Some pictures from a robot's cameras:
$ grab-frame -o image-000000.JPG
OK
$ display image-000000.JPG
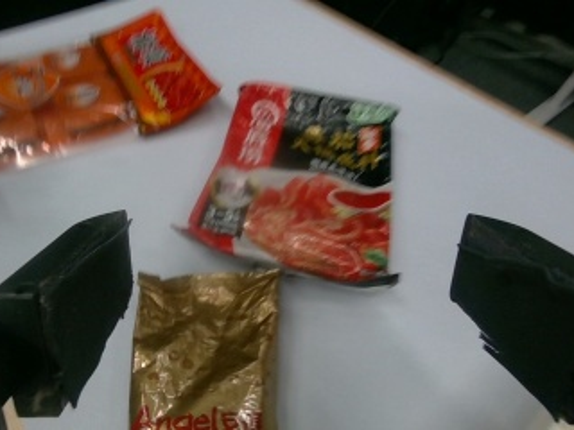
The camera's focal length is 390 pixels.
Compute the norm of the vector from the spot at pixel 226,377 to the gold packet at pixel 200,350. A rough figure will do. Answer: roughly 1in
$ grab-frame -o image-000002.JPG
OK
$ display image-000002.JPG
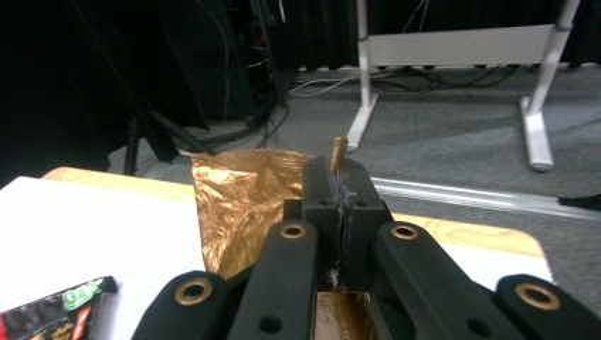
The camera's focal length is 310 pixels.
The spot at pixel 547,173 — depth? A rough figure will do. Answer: roughly 46in
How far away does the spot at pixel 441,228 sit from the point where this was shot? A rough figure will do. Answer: roughly 13in
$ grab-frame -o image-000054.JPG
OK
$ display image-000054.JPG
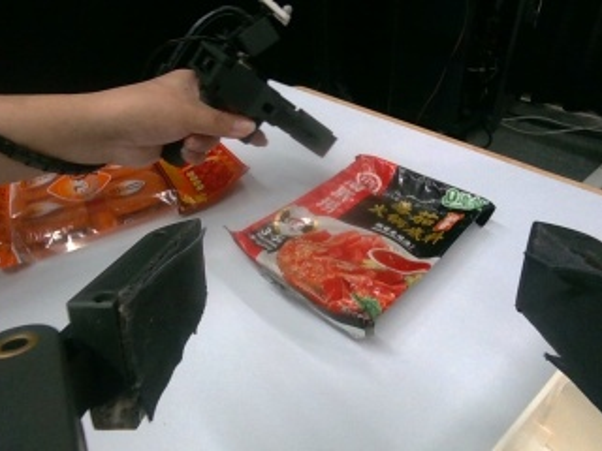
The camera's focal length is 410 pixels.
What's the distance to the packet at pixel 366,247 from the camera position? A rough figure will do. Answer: roughly 13in
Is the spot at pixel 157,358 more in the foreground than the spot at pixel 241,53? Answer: yes
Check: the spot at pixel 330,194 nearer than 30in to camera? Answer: yes
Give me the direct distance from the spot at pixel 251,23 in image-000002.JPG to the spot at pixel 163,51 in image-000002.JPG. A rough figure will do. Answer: roughly 24in
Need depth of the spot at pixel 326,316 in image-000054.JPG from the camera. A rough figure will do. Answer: roughly 11in
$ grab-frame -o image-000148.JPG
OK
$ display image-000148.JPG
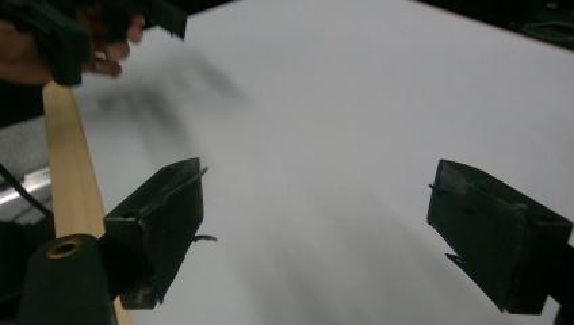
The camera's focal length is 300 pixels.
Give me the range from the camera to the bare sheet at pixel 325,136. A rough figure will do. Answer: roughly 11in
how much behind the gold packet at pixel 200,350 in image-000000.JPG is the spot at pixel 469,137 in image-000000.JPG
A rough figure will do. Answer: roughly 7in
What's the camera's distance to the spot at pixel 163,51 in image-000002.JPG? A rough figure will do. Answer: roughly 54in
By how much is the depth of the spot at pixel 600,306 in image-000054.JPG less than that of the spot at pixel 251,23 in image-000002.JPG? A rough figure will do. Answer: 67in
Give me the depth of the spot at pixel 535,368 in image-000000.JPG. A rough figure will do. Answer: roughly 3in
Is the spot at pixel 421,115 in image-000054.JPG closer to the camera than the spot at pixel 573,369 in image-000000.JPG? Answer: no
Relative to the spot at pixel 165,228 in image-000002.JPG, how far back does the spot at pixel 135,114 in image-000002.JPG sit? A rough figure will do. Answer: roughly 42in
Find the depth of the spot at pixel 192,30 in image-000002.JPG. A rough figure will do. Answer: roughly 52in
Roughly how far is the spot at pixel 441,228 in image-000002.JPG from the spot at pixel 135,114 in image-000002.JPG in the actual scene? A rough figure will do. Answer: roughly 60in
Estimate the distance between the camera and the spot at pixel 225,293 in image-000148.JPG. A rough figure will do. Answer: roughly 8in
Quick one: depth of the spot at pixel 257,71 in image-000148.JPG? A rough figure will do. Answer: roughly 15in
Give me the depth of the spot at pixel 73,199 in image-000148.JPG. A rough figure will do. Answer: roughly 11in
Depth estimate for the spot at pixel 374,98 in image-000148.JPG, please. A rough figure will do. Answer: roughly 12in
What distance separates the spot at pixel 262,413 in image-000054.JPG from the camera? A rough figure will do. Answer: roughly 10in
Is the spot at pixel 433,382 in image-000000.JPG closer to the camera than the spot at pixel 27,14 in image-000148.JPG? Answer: no
